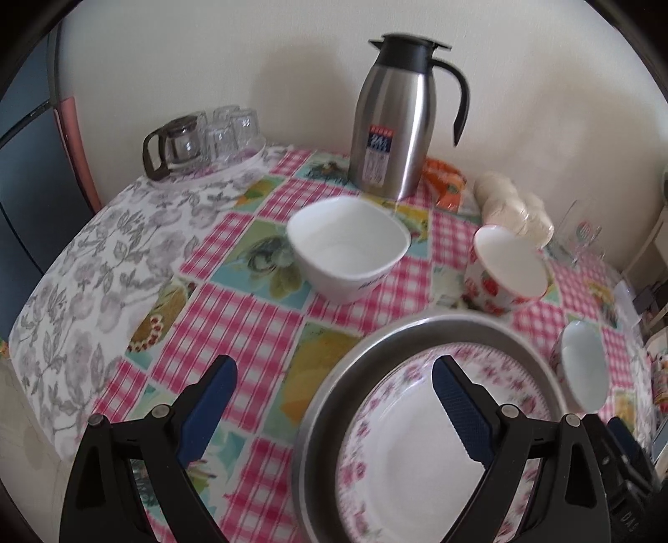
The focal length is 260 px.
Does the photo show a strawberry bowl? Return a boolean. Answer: true
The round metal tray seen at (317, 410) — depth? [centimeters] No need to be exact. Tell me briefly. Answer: The round metal tray seen at (317, 410) has a depth from the camera of 14 centimeters.
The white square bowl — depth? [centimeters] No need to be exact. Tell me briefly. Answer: Relative to the camera, the white square bowl sits at a depth of 31 centimeters.
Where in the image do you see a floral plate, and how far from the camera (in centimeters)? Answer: (413, 455), 17 centimeters
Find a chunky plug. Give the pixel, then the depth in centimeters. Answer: I don't see any chunky plug in this image.
